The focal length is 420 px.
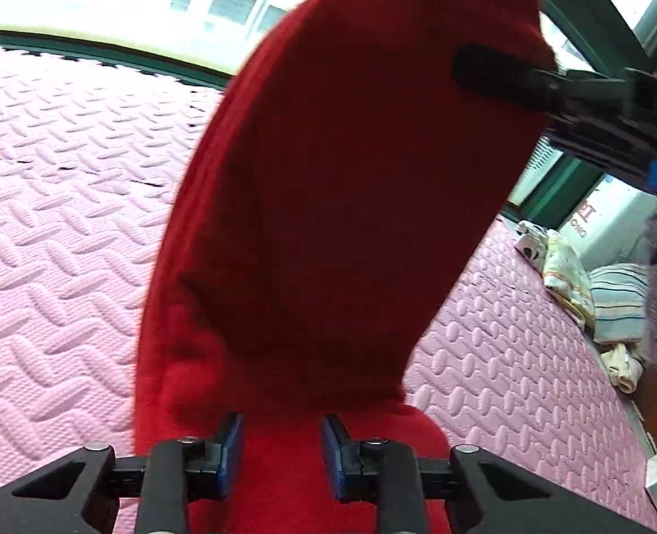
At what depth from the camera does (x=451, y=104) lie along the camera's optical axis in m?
0.15

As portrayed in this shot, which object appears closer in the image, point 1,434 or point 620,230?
point 1,434

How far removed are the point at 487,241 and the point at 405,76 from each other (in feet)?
1.79

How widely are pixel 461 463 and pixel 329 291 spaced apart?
0.360 feet

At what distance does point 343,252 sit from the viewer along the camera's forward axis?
175 millimetres

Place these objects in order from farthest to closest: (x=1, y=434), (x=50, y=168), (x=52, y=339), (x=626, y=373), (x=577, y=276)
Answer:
(x=577, y=276) > (x=626, y=373) > (x=50, y=168) > (x=52, y=339) > (x=1, y=434)

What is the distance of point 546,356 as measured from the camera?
46.0 centimetres

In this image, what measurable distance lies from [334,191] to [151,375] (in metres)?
0.11

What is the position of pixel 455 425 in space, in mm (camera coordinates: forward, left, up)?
(284, -97, -114)

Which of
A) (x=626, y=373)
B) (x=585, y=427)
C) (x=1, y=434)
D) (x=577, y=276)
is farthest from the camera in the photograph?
(x=577, y=276)

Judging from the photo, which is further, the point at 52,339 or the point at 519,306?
the point at 519,306

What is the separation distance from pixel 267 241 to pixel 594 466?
0.42 metres

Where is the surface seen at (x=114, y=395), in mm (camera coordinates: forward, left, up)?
(174, 102, -60)

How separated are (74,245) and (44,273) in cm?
3.2

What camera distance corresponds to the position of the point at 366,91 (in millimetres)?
145

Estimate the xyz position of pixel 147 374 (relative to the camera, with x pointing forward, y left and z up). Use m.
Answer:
(0.164, 0.078, -0.046)

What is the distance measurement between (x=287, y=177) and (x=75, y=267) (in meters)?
0.15

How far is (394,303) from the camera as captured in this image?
193 millimetres

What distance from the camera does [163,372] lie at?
0.547ft

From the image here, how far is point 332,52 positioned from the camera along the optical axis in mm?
137

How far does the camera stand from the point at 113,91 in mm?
402

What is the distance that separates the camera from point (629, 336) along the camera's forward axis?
0.57 metres
